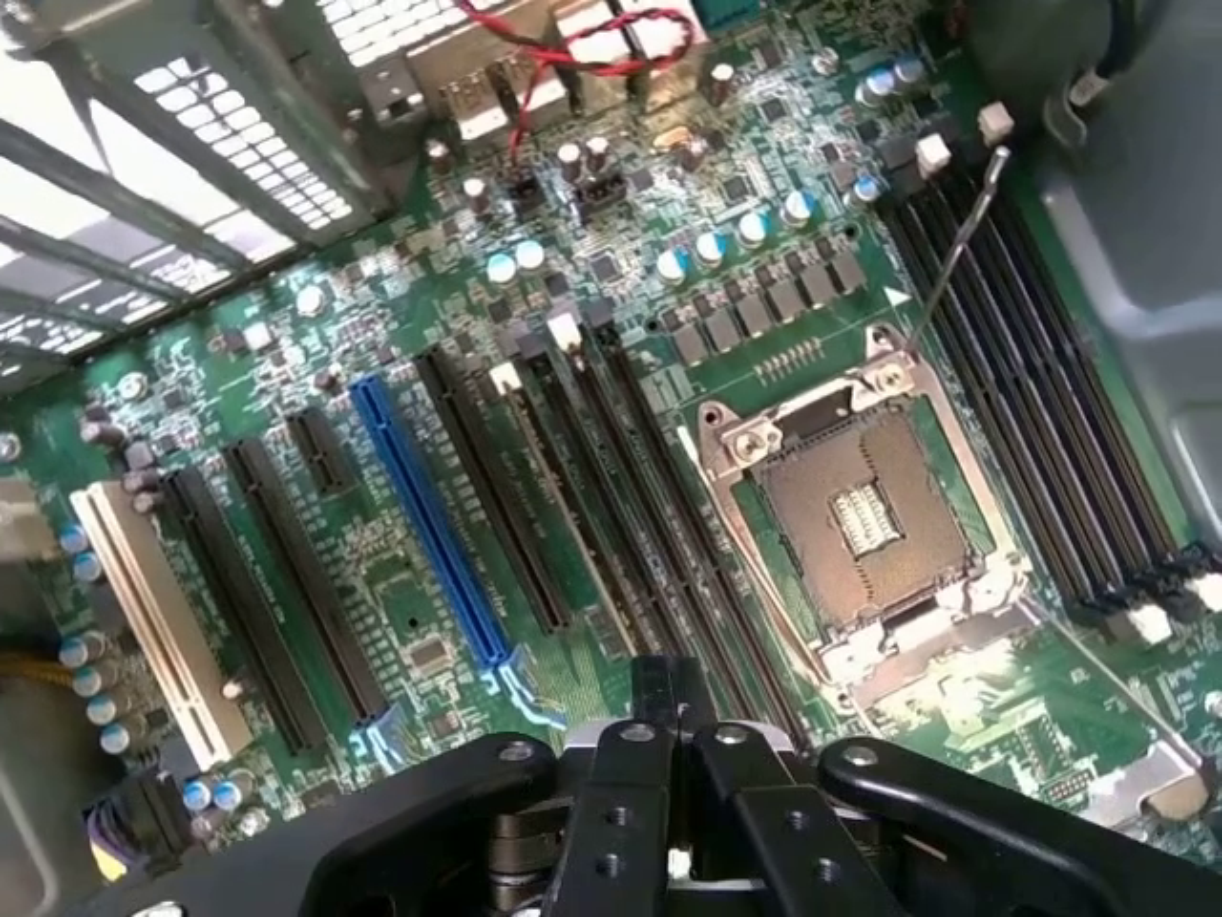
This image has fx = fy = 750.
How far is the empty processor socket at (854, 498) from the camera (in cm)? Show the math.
True span ≈ 5.8 cm
Endpoints: (824, 434), (907, 608)
Apparent span = sqrt((907 - 824)^2 + (608 - 434)^2) = 193 px
Depth = focal length * true span / apparent span = 750 * 5.8 / 193 = 22.5 cm
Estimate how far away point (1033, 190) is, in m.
0.227
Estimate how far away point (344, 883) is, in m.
0.080
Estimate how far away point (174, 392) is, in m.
0.222
